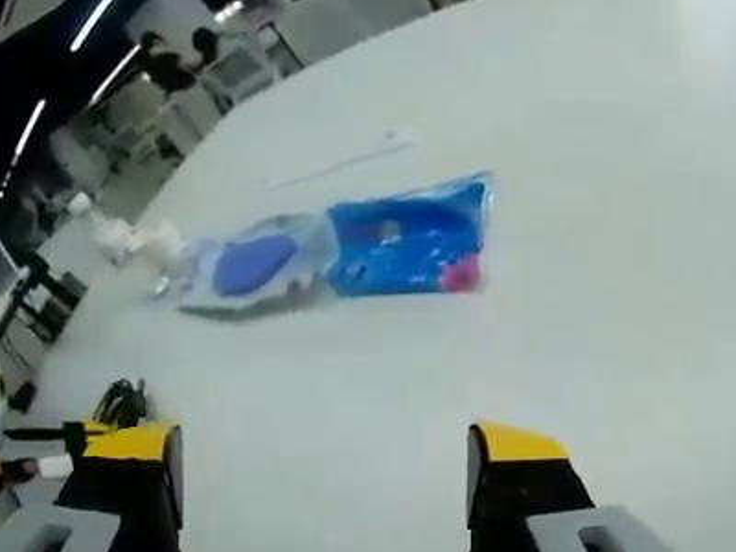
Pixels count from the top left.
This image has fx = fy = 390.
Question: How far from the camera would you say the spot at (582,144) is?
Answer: approximately 280 millimeters

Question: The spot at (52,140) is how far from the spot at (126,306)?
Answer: approximately 5239 millimeters

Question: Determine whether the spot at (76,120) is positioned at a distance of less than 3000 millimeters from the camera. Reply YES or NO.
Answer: NO

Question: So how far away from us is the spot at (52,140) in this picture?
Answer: approximately 3666 millimeters

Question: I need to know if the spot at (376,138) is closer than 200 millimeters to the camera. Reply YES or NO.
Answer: NO

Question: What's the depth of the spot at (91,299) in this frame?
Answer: approximately 660 millimeters

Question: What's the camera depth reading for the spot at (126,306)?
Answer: approximately 525 millimeters

